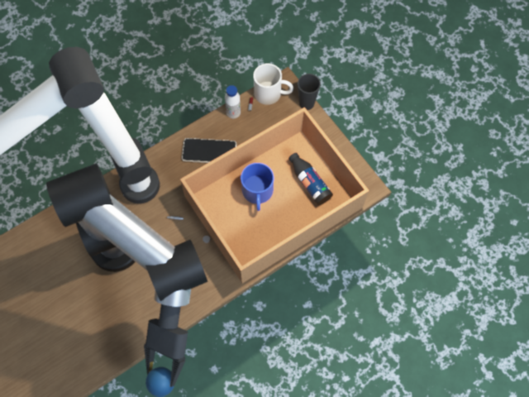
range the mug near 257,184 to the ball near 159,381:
0.64 metres
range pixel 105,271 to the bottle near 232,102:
0.59 metres
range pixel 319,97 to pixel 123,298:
1.46 metres
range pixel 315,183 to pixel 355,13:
1.49 metres
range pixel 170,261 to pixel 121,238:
0.12 metres
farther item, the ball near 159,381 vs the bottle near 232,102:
The bottle
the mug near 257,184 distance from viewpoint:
1.92 metres
